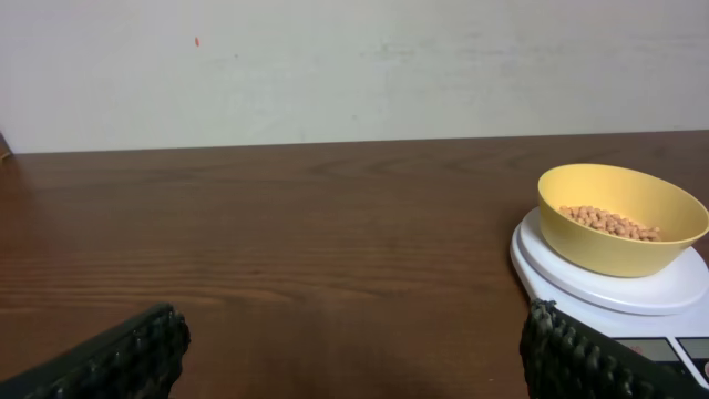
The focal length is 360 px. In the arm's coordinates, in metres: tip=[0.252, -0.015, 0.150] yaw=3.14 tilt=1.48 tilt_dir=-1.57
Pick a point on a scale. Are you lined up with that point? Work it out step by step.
Scale: at (648, 310)
Where the gripper would land if it went straight down: below the picture
Offset right in the picture ≈ 0.214 m
Offset up in the picture ≈ 0.119 m
Picture right, in the arm's axes = (cos(yaw), sin(yaw)) = (cos(3.14), sin(3.14)) = (-1.000, 0.002)
Picture up, in the arm's axes = (-sin(yaw), cos(yaw)) = (-0.002, -1.000)
Move = offset right · picture right + offset up · picture up = 0.214 · (-1.000, 0.002) + 0.119 · (-0.002, -1.000) = (-0.214, -0.119) m
Target = tip + move = (0.252, -0.015) + (-0.214, -0.119) = (0.038, -0.134) m
Length of the move = √((-0.214)² + (-0.119)²) = 0.245 m
Lined up (within 0.02 m)? 0.245 ≥ 0.02, so no
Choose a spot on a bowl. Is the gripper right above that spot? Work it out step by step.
Bowl: at (614, 188)
Where the gripper would land if it went straight down: below the picture
Offset right in the picture ≈ 0.239 m
Offset up in the picture ≈ 0.227 m
Picture right, in the arm's axes = (cos(yaw), sin(yaw)) = (cos(3.14), sin(3.14)) = (-1.000, 0.002)
Picture up, in the arm's axes = (-sin(yaw), cos(yaw)) = (-0.002, -1.000)
Move = offset right · picture right + offset up · picture up = 0.239 · (-1.000, 0.002) + 0.227 · (-0.002, -1.000) = (-0.239, -0.227) m
Target = tip + move = (0.252, -0.015) + (-0.239, -0.227) = (0.013, -0.242) m
Length of the move = √((-0.239)² + (-0.227)²) = 0.330 m
Lined up (within 0.02 m)? 0.330 ≥ 0.02, so no
